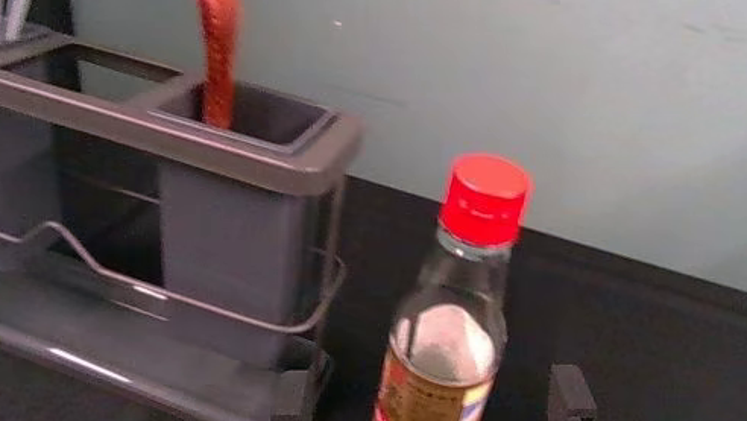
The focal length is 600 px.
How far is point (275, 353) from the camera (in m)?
0.278
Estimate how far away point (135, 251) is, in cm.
40.0
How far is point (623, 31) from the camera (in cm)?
70.3
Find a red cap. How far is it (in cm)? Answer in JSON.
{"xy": [483, 210], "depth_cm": 20.7}
